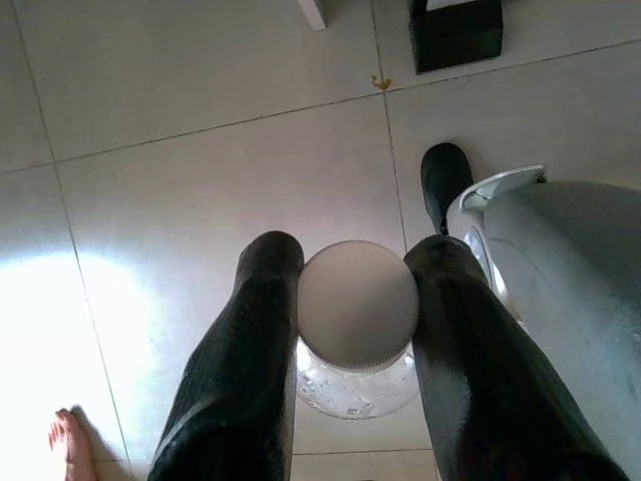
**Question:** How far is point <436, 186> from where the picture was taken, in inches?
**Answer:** about 22.2 in

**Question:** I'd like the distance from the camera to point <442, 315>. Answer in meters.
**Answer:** about 0.074 m

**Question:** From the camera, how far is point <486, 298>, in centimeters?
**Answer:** about 7.2 cm

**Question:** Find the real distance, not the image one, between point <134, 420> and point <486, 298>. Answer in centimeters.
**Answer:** about 86.3 cm

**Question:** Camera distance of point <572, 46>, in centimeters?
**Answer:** about 54.0 cm

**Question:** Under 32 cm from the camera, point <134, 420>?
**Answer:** no

